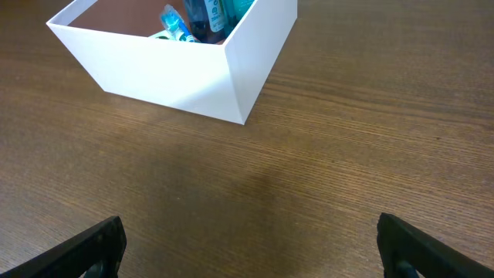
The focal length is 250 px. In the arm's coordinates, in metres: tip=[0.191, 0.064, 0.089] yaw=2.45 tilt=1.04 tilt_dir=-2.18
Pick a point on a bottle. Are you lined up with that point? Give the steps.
Bottle: pixel (211, 35)
Going straight down, the gripper lands at: (265, 268)
Offset right in the image ≈ -0.055 m
Offset up in the image ≈ 0.262 m
Image right, in the arm's axes = (cos(yaw), sin(yaw)) = (cos(2.45), sin(2.45)) = (-0.770, 0.638)
Image up, in the arm's axes = (-sin(yaw), cos(yaw)) = (-0.638, -0.770)
Move = offset right × image right + offset up × image up = -0.055 × (-0.770, 0.638) + 0.262 × (-0.638, -0.770) = (-0.125, -0.237) m
Target = tip + move = (0.191, 0.064) + (-0.125, -0.237) = (0.066, -0.173) m
Length of the move = √((-0.125)² + (-0.237)²) = 0.268 m
Lined up (within 0.02 m)? 0.268 ≥ 0.02, so no
